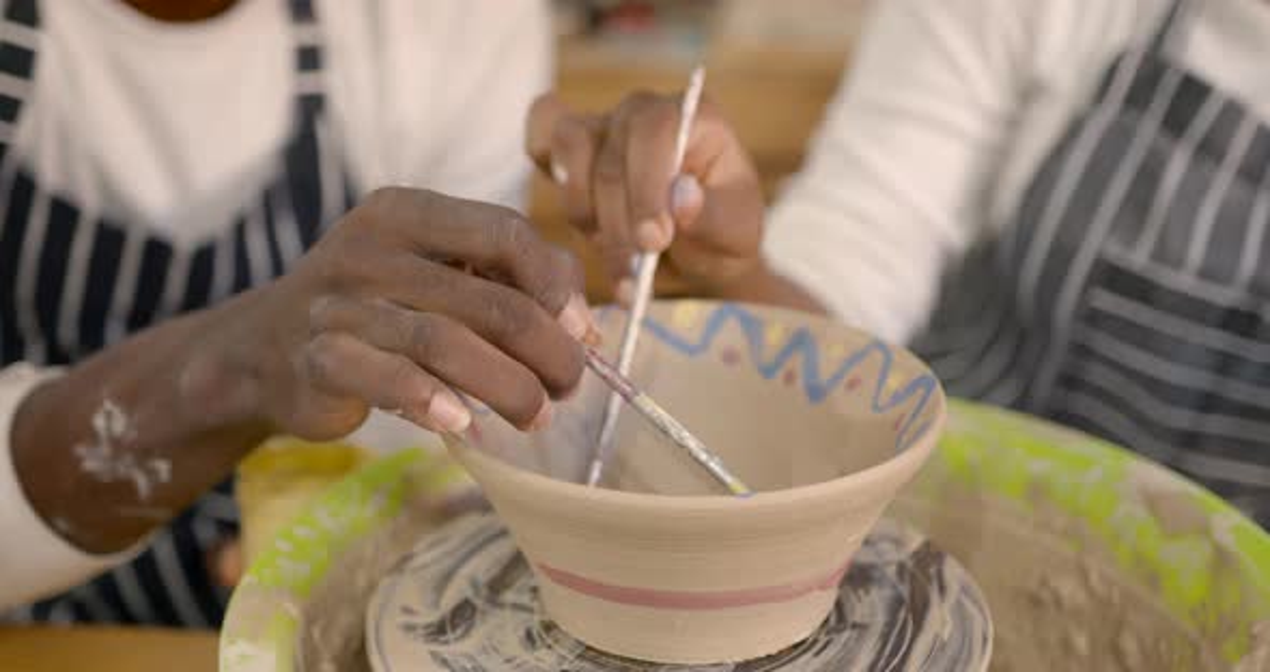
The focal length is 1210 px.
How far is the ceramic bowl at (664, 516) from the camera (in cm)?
60.3
